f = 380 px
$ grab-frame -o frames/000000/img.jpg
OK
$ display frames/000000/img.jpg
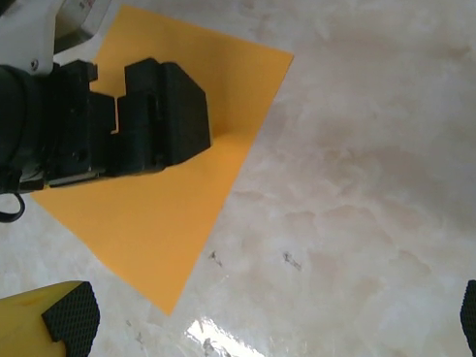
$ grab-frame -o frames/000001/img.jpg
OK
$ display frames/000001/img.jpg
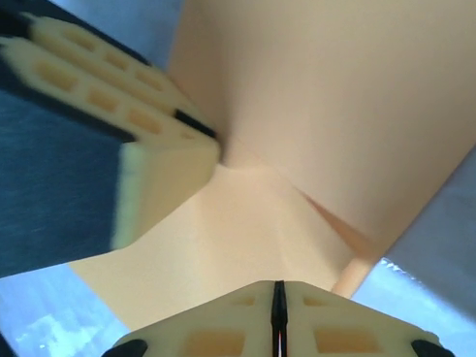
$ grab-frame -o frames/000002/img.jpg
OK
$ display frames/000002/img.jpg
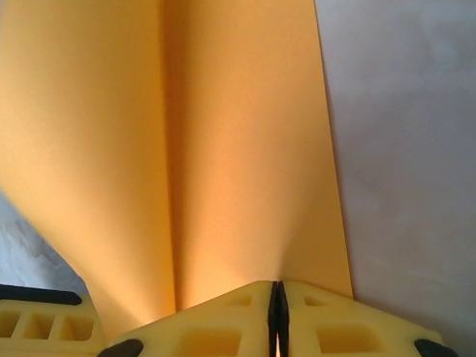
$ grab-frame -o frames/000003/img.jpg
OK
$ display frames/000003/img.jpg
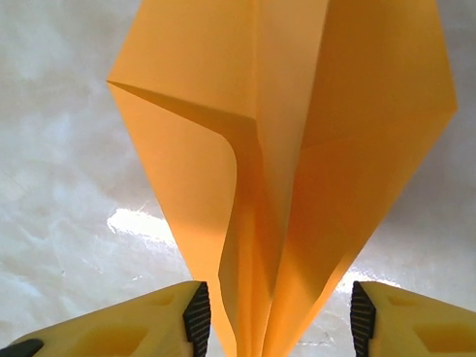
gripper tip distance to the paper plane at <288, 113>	5.3 centimetres
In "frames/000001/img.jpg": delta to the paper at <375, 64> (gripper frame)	right 2.4 centimetres, up 5.2 centimetres, forward 2.6 centimetres
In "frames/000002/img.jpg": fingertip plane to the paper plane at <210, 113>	2.0 centimetres
